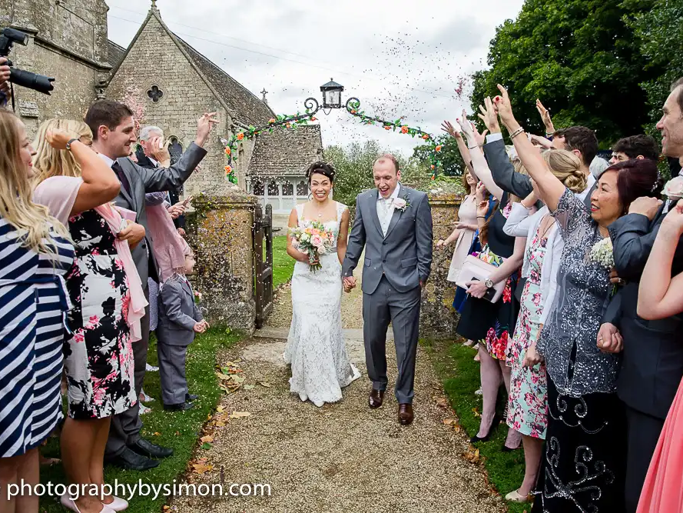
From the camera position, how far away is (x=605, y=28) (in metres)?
18.2

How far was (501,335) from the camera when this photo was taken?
4106 millimetres

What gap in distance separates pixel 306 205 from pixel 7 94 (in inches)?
126

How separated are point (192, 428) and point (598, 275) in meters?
3.74

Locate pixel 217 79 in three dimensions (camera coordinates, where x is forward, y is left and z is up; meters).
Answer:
(32.01, 8.06, 11.47)

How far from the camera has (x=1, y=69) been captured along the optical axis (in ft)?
10.3

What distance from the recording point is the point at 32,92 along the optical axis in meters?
21.2

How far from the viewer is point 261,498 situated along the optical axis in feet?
12.1

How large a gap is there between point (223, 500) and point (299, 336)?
2168mm

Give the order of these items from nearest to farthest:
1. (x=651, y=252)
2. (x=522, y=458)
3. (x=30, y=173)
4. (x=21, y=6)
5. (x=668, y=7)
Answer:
(x=651, y=252) < (x=30, y=173) < (x=522, y=458) < (x=668, y=7) < (x=21, y=6)

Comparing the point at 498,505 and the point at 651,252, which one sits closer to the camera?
the point at 651,252

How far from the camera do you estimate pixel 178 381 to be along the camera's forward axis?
16.6ft

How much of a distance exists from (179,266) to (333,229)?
1.75 metres

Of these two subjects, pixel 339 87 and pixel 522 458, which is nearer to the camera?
pixel 522 458

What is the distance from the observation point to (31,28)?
21063mm

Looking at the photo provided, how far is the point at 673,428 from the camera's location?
1.98 m

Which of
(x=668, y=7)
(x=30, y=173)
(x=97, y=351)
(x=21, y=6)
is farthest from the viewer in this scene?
(x=21, y=6)

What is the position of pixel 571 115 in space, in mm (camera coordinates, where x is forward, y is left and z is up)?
(18333, -8749, 5353)

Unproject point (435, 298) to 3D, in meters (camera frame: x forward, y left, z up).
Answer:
(7.63, -1.47, -0.65)

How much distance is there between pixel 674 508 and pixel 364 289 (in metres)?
3.52

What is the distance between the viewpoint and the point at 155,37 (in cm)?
2926

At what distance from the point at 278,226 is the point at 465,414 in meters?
26.7
